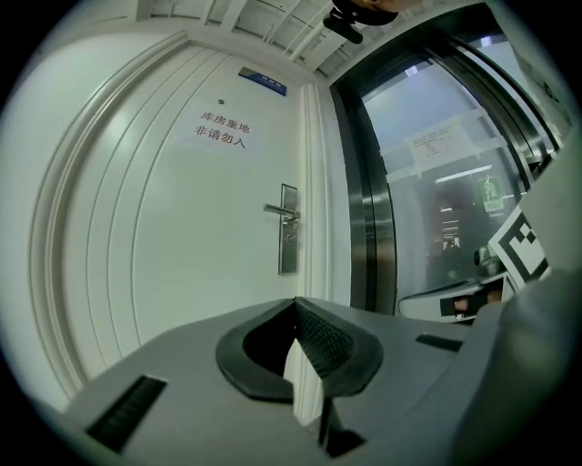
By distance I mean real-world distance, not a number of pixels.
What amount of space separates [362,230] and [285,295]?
1.509 feet

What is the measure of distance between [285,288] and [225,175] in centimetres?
42.7

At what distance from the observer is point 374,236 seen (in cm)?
65.7

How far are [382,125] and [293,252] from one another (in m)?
0.968

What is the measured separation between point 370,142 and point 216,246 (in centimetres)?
99.9

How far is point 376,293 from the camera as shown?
2.022 feet

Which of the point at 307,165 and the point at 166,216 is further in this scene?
the point at 307,165

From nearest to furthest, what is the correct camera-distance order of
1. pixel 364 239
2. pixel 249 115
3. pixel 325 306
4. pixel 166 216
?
pixel 325 306
pixel 166 216
pixel 249 115
pixel 364 239

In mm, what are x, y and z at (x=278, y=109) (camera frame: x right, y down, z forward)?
(-68, -605, 544)

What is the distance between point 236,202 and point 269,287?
0.954ft

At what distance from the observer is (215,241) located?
1.172 ft

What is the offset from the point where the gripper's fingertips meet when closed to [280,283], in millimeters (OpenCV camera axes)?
(-49, 122, 341)

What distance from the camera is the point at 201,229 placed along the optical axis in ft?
1.116

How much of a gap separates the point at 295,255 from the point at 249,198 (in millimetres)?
250

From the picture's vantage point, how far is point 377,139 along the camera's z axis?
2.253ft

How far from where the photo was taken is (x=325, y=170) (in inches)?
22.83

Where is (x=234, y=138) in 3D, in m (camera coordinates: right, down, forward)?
(-0.208, -0.335, 0.415)

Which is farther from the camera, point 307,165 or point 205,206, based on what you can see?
point 307,165

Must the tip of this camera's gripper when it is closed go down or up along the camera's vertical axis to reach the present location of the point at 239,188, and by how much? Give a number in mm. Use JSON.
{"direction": "up", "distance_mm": 193}

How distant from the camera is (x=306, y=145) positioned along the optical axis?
57.5 cm

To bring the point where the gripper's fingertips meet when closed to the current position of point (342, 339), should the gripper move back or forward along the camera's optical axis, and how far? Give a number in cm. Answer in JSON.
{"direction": "back", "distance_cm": 5.1}

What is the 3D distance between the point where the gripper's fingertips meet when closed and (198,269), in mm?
339

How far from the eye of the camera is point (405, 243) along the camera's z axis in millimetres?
553

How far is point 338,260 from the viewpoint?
23.06 inches

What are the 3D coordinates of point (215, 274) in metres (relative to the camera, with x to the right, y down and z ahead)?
(-0.215, 0.118, 0.345)

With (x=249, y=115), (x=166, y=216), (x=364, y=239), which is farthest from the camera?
(x=364, y=239)

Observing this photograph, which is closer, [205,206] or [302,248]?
[205,206]
